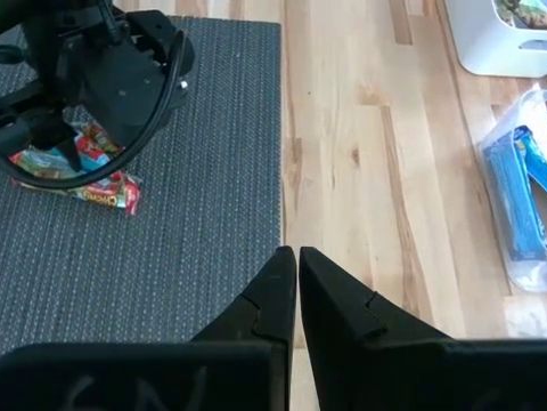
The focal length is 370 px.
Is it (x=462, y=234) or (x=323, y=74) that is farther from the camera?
(x=323, y=74)

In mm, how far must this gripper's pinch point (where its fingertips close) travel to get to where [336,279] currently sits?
27

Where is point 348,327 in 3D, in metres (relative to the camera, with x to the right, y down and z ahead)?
(0.013, 0.021, 0.065)

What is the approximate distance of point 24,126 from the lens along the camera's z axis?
0.23m

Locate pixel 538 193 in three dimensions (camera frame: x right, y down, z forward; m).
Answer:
(0.295, -0.013, 0.413)

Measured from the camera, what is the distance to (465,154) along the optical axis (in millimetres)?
430

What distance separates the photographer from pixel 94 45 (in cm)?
23.4

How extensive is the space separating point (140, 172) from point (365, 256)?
244 millimetres

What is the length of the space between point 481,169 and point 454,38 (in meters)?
0.19

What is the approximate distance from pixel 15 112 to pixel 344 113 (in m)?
0.32

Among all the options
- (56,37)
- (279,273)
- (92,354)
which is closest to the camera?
(92,354)

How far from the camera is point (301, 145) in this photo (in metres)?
0.41

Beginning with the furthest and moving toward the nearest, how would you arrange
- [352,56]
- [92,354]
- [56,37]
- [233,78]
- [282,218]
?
[352,56] → [233,78] → [282,218] → [56,37] → [92,354]

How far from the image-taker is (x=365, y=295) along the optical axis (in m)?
0.07

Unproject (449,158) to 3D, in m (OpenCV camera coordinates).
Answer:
(0.202, -0.054, 0.425)

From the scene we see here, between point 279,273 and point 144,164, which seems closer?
point 279,273

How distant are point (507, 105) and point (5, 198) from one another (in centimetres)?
57.6

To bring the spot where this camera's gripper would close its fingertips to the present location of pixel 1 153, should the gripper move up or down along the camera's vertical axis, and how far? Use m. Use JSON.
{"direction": "up", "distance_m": 0.050}

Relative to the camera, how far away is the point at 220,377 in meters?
0.03

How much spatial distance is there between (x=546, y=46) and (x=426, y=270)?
298 millimetres

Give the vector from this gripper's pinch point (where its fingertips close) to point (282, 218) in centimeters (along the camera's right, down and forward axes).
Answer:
(-0.1, -0.4, 27.0)

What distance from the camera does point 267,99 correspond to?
0.43 metres

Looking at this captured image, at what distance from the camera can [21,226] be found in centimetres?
34.7

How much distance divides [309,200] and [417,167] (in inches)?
5.22

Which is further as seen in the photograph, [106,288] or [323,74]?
[323,74]

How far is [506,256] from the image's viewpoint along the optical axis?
0.39 m

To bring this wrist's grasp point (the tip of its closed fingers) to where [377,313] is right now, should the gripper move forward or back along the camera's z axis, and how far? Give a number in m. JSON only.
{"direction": "back", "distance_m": 0.042}
